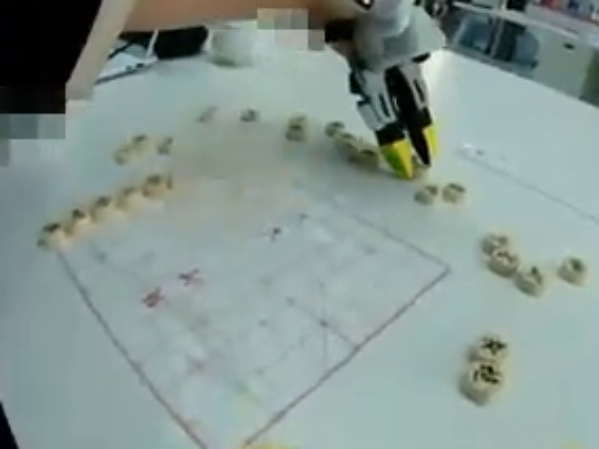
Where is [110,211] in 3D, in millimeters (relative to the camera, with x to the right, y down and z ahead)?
(-192, -15, 419)

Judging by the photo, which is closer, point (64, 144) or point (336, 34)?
point (336, 34)

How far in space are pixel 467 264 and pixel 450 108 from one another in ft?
1.40

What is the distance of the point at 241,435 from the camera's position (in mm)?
236

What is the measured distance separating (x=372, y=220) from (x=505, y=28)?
13.602ft

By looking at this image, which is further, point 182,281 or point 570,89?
point 570,89

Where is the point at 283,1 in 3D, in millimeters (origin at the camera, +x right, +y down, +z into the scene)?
(-29, -231, 427)

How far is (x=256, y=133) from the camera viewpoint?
0.57 meters

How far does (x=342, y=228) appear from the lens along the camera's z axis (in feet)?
1.32

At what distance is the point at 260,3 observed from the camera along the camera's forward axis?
0.42 m

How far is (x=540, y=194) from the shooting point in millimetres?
477

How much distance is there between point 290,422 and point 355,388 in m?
0.05

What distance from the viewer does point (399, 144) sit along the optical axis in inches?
18.28

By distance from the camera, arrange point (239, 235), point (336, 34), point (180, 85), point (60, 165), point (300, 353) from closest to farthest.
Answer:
point (300, 353), point (239, 235), point (336, 34), point (60, 165), point (180, 85)

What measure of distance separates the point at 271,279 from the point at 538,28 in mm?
3409

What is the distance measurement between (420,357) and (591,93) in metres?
3.17

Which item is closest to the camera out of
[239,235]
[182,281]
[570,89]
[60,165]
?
[182,281]

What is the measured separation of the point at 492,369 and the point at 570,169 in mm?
425

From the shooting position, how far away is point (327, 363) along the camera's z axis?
28.0cm

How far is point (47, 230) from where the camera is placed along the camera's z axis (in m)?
0.37

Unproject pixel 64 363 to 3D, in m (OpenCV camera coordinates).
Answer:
(-0.172, 0.090, 0.272)

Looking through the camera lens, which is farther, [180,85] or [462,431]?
[180,85]

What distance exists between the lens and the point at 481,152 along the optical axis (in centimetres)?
56.2
